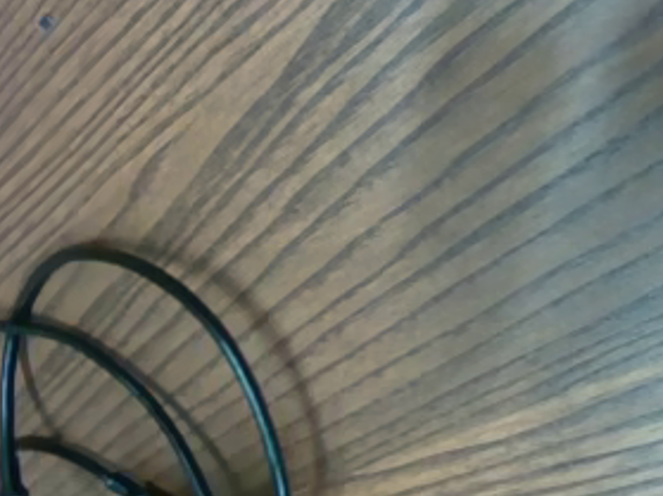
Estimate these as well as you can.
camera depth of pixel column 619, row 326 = 191 millimeters
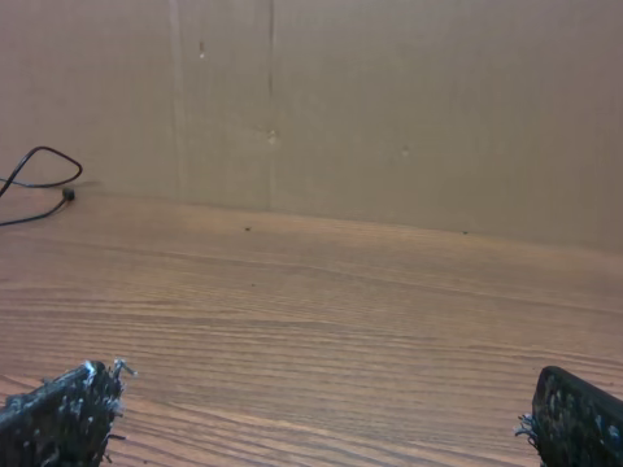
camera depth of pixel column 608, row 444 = 70 millimeters
